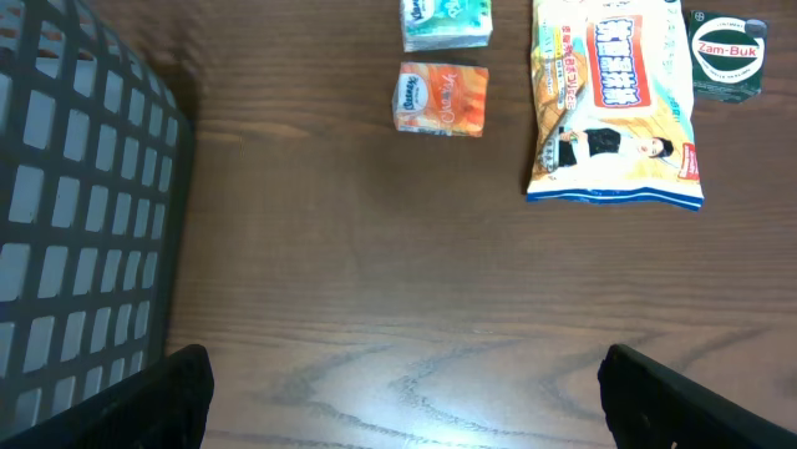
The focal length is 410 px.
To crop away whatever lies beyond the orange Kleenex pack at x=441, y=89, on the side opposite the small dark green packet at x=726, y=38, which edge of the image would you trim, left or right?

left

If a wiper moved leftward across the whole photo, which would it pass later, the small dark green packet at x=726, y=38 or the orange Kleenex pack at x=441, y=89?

the orange Kleenex pack

